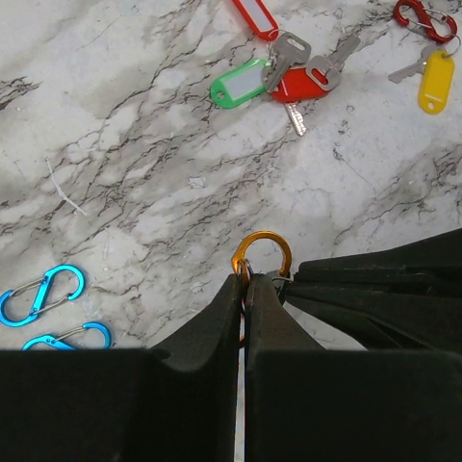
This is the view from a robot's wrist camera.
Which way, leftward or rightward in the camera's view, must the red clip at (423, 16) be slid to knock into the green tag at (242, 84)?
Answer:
leftward
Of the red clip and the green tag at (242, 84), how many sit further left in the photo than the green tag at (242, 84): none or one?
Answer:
none
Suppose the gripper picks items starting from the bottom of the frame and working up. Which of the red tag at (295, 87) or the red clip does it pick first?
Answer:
the red tag
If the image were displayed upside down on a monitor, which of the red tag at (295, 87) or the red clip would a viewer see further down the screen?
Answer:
the red clip
